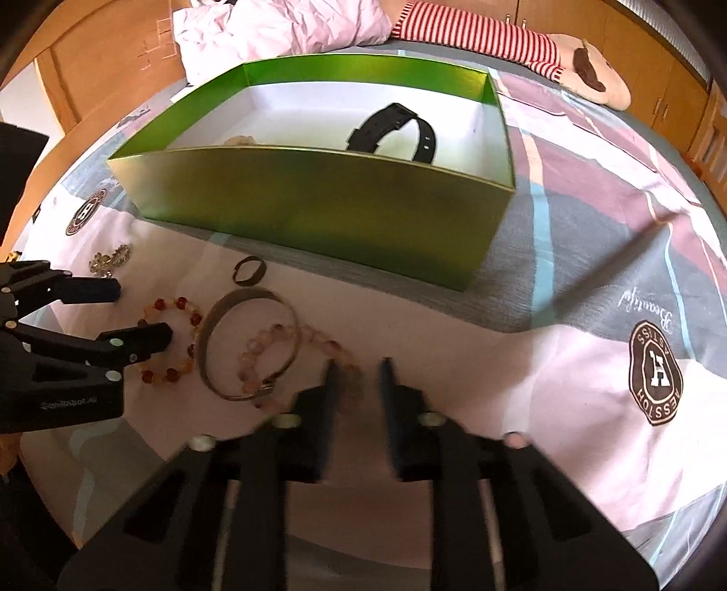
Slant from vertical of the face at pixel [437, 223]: 0 deg
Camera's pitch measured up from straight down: 29 deg
